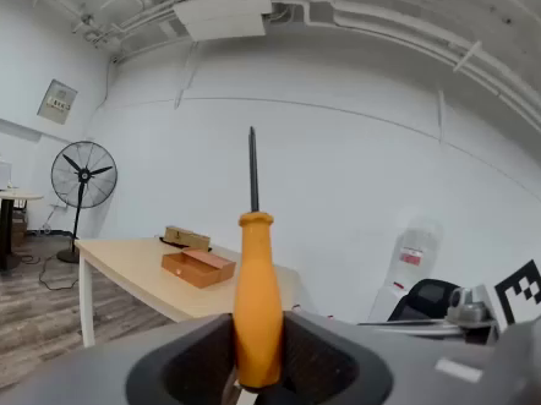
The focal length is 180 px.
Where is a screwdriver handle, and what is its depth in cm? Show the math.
Position in the image: (260, 306)
Endpoints: (235, 300), (279, 300)
Apparent size = 279 − 235 = 44 px
Real size ≈ 2.6 cm
Distance from the camera = focal length × real size / apparent size = 180 × 2.6 / 44 = 10.6 cm
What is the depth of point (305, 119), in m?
1.368
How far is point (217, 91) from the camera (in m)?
1.625
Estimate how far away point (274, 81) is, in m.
1.461
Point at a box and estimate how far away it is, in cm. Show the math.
Position in the image: (175, 235)
Endpoints: (166, 233), (209, 243)
Apparent size = √((209 − 166)² + (243 − 233)²) = 44 px
Real size ≈ 29.4 cm
Distance from the camera = focal length × real size / apparent size = 180 × 29.4 / 44 = 120.3 cm
